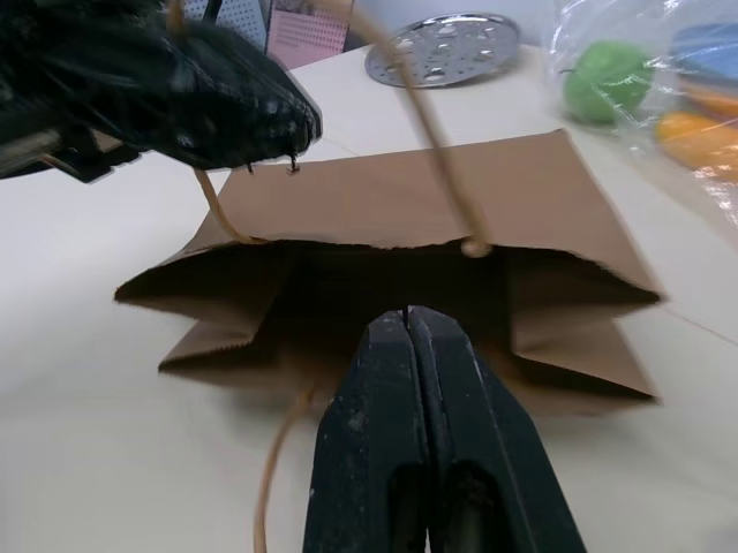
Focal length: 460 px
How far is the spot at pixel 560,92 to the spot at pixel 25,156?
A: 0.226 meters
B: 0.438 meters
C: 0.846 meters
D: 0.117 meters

B

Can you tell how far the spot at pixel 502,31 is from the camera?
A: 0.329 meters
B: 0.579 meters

B

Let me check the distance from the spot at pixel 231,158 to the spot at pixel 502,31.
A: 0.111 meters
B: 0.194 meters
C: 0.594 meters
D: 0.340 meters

C

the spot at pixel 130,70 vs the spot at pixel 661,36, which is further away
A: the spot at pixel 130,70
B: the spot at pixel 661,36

B

